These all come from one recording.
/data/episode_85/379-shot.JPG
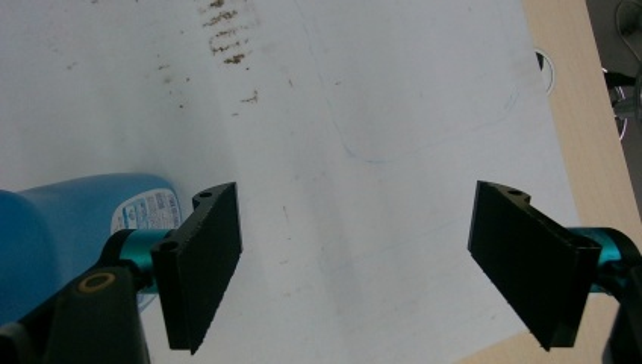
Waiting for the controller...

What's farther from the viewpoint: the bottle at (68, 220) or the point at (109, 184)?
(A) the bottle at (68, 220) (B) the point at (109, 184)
B
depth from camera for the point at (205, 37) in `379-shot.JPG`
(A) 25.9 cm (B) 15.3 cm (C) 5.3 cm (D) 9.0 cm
A
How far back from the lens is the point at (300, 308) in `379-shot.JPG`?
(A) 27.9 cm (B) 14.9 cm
A
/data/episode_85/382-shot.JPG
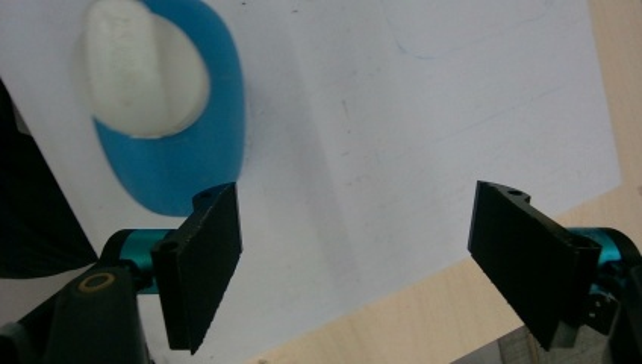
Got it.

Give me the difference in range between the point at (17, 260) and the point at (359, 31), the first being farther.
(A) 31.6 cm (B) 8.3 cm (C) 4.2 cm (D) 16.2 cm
B
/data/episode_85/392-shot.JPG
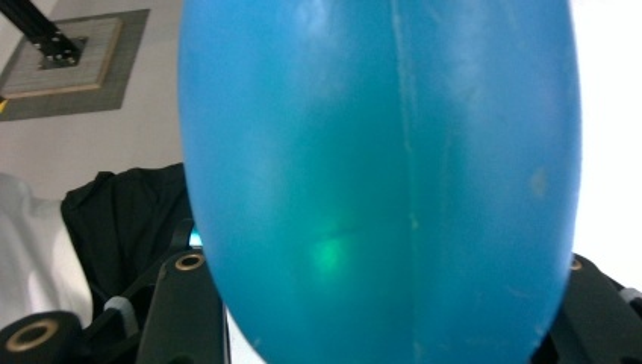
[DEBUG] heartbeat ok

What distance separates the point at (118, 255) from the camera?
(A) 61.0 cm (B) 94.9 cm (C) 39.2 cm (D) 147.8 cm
C
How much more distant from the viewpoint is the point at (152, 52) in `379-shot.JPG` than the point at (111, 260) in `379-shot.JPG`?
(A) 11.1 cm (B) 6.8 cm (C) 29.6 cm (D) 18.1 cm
D
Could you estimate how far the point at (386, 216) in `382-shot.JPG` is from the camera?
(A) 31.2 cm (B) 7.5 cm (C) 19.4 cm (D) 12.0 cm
A
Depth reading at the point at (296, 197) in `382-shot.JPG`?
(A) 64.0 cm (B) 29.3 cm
B
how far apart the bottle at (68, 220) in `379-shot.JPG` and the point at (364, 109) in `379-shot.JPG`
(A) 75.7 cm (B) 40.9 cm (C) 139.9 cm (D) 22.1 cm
D
